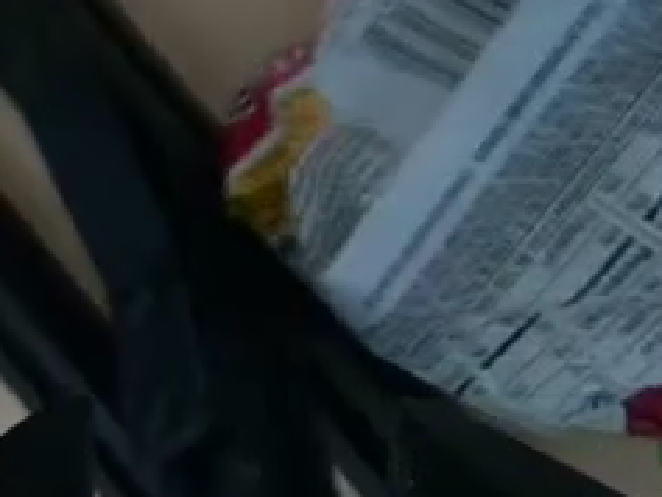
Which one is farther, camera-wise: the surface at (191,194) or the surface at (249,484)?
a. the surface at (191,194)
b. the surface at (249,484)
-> a. the surface at (191,194)
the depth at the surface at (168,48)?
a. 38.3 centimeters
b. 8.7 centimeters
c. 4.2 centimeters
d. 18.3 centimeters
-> d. 18.3 centimeters
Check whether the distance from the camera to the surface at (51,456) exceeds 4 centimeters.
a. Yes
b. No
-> a. Yes
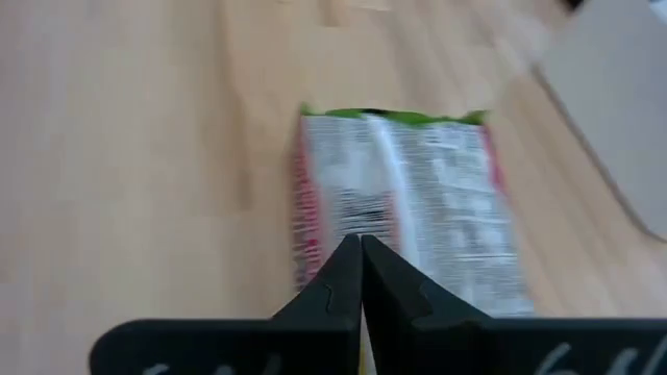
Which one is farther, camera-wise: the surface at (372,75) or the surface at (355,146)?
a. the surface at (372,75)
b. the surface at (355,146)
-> a. the surface at (372,75)
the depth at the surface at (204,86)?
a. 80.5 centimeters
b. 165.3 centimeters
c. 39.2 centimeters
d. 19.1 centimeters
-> d. 19.1 centimeters
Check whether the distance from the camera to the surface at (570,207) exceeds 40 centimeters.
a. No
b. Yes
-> a. No
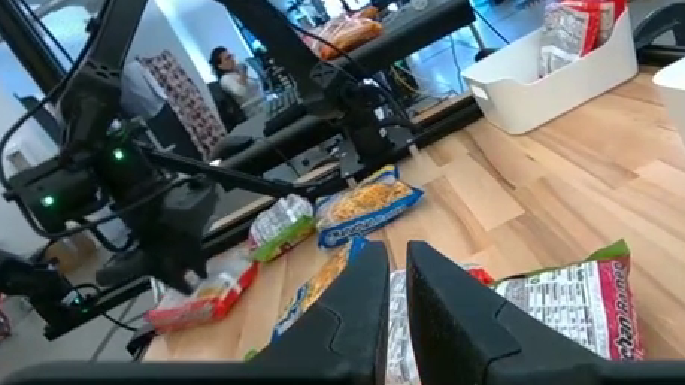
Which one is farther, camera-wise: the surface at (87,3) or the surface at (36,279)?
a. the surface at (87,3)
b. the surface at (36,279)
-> a. the surface at (87,3)
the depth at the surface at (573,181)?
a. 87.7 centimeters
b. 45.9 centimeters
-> b. 45.9 centimeters
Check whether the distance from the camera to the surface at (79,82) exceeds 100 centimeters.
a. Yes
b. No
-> b. No
